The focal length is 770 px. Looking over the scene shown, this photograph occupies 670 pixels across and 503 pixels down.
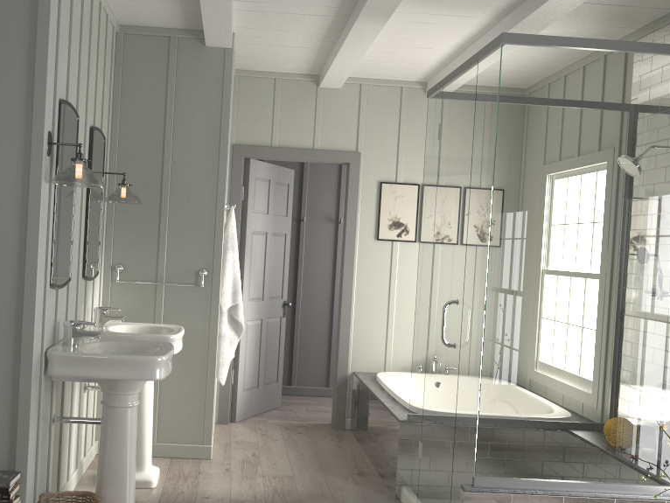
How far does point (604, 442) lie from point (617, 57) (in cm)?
162

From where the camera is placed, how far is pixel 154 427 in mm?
4941

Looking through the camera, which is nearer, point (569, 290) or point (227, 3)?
point (569, 290)

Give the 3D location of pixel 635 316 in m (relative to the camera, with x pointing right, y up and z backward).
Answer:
(1.26, -0.28, -3.40)

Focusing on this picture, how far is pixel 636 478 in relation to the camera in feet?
11.2

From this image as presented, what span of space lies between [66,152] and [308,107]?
283 cm

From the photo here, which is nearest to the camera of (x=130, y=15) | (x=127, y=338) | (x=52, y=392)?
(x=52, y=392)

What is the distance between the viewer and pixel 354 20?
436 cm

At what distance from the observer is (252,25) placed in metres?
4.81

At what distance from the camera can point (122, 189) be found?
4.62 meters

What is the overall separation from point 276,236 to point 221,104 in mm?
1807

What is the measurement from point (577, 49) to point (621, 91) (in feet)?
0.84

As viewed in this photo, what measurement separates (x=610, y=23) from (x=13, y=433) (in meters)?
3.82

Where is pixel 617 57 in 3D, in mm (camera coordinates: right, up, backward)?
(1180, 813, -3379)

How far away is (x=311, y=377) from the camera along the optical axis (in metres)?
7.43

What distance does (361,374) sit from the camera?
238 inches

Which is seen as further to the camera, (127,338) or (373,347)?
(373,347)

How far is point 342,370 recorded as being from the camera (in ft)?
20.1

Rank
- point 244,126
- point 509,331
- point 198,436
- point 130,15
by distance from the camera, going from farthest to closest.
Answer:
point 244,126, point 198,436, point 130,15, point 509,331

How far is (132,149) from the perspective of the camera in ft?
16.1

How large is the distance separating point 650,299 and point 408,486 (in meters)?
1.78

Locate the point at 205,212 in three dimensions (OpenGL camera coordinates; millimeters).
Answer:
(-845, 257, -4984)

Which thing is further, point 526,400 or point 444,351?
point 444,351
